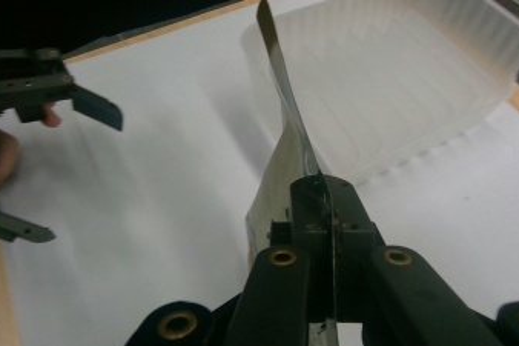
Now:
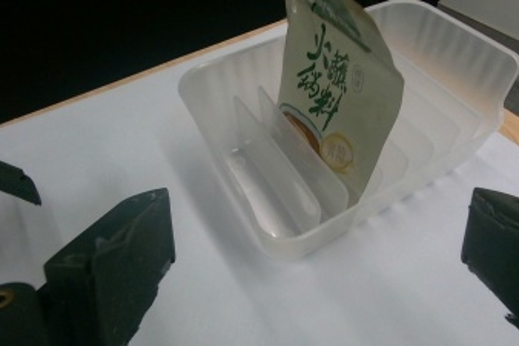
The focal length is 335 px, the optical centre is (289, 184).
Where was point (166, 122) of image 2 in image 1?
[210, 71]
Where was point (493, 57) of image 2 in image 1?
[513, 33]
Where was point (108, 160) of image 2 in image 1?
[159, 103]
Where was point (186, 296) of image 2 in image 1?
[238, 220]
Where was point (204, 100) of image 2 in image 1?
[258, 54]
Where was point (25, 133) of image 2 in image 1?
[79, 72]
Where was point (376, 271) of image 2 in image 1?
[394, 210]
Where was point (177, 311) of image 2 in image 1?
[231, 231]
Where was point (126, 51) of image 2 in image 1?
out of view
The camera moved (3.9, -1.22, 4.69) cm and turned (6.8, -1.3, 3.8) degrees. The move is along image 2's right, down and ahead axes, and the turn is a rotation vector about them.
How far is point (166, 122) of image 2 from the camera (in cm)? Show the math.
Match in image 1: (210, 71)
Lens distortion: small
Corrected for the turn = (210, 71) rotated by (-6.8, 1.3, -3.8) degrees = (215, 119)
Disparity in x = 215 - 166 = 49 px
Pixels from centre = 215 - 289 = -74 px
Depth = (focal length × move right - pixels from centre × move ahead) / disparity = (335 × 3.9 - (-74) × 4.69) / 49 = (1306.5 - (-347.06)) / 49 = 1653.56 / 49 = 33.7 cm
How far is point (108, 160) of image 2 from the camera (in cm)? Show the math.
Match in image 1: (159, 103)
Lens distortion: small
Corrected for the turn = (159, 103) rotated by (-6.8, 1.3, -3.8) degrees = (166, 153)
Disparity in x = 166 - 108 = 58 px
Pixels from centre = 166 - 289 = -123 px
Depth = (focal length × move right - pixels from centre × move ahead) / disparity = (335 × 3.9 - (-123) × 4.69) / 58 = (1306.5 - (-576.87)) / 58 = 1883.37 / 58 = 32.5 cm
